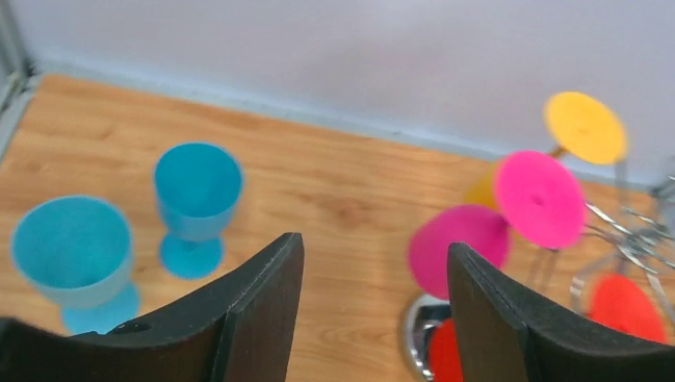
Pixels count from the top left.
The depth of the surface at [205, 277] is 0.551 m.
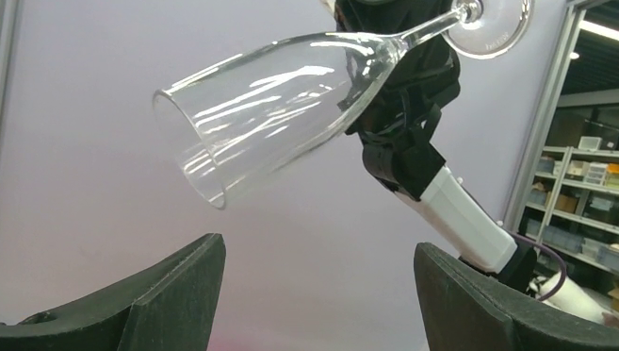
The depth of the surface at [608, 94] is 4.509 m.
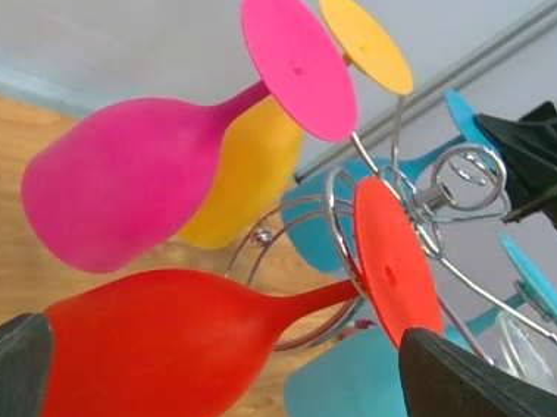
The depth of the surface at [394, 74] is 0.373 m.
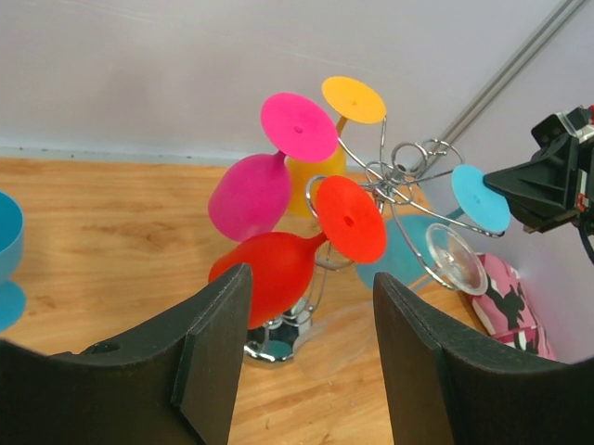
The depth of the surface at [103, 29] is 0.524 m.
